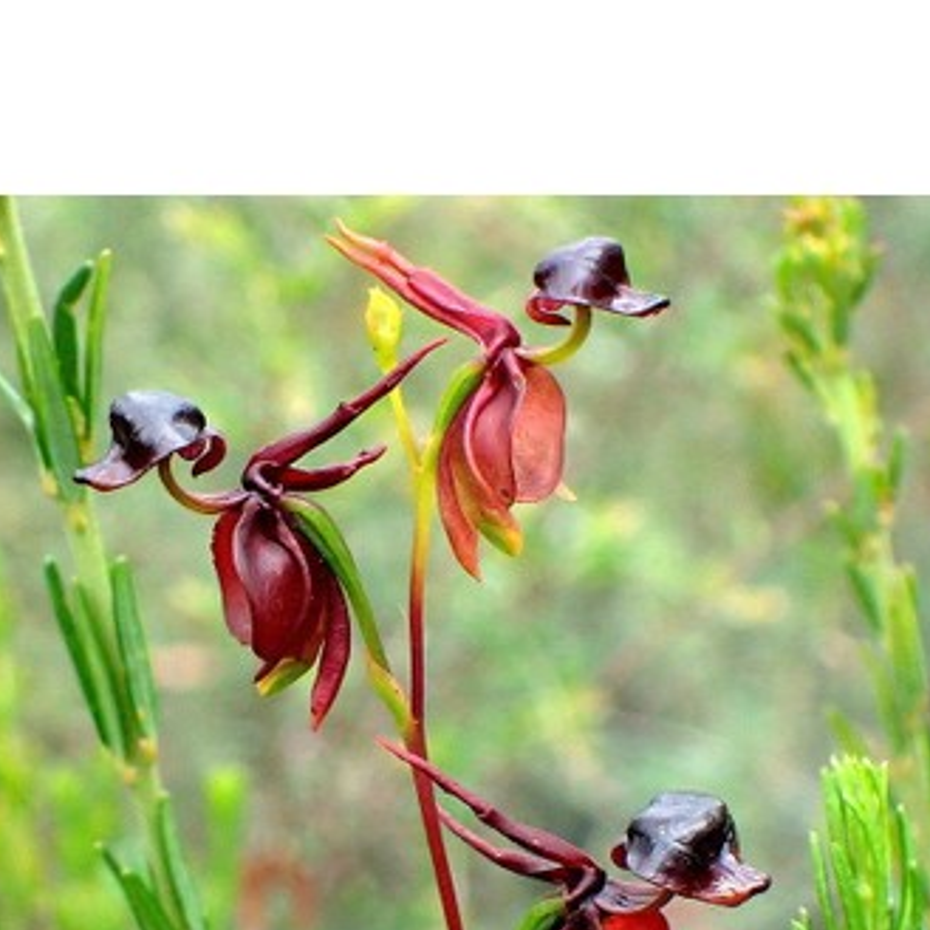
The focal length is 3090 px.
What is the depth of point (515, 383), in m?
0.172
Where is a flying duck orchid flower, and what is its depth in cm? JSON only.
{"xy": [261, 527], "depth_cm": 17.2}
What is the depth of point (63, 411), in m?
0.191
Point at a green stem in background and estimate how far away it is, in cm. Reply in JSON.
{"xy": [111, 640], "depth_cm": 19.2}
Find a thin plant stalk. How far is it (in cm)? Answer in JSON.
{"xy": [425, 781], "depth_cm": 17.8}
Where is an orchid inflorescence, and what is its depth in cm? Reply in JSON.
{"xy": [476, 498], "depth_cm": 17.3}
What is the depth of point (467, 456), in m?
0.172
